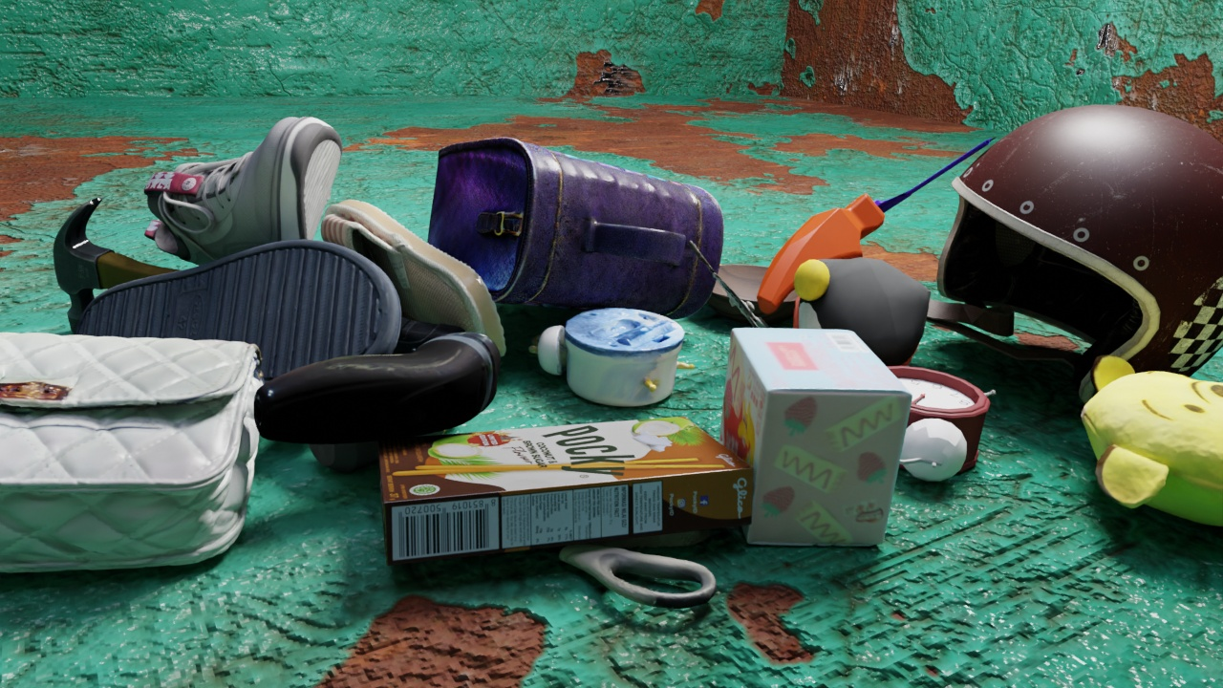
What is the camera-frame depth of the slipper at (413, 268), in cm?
71.0
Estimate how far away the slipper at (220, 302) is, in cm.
59.3
